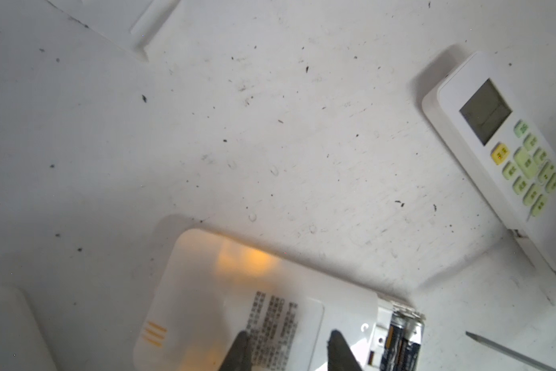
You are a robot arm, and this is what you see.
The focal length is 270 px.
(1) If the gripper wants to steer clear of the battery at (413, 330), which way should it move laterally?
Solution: left
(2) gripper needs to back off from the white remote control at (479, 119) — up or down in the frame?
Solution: down
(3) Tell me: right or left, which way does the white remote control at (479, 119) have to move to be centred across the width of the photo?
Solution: left
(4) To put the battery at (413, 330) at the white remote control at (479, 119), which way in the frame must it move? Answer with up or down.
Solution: up
